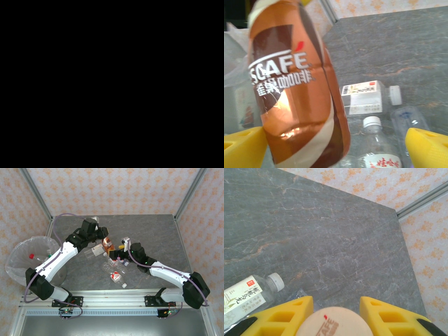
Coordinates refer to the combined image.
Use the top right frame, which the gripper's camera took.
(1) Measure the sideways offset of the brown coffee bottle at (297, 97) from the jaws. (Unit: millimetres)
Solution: left by 23 mm
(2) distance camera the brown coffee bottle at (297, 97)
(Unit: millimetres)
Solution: about 78 mm
